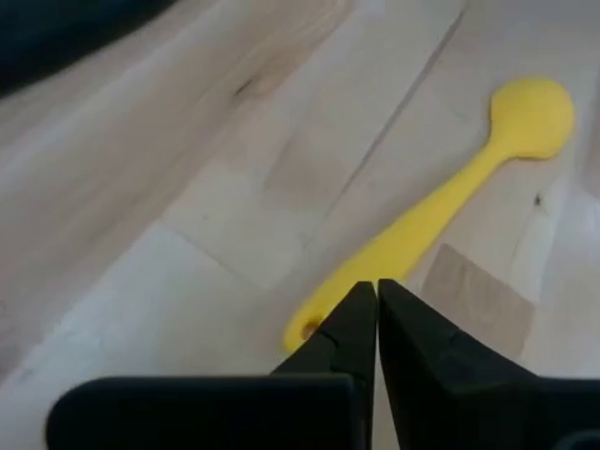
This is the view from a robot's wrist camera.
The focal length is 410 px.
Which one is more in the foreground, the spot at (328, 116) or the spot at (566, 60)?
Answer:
Pretty sure it's the spot at (328, 116).
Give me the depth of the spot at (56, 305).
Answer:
116 millimetres from the camera.
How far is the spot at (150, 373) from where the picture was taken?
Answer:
Depth: 115 millimetres.
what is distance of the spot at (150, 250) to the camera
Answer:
The spot at (150, 250) sits about 128 millimetres away.
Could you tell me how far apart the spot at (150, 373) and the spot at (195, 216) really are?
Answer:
roughly 48 millimetres
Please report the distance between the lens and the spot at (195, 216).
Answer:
Close to 135 millimetres.
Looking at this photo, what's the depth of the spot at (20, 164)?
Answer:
The depth is 129 millimetres.
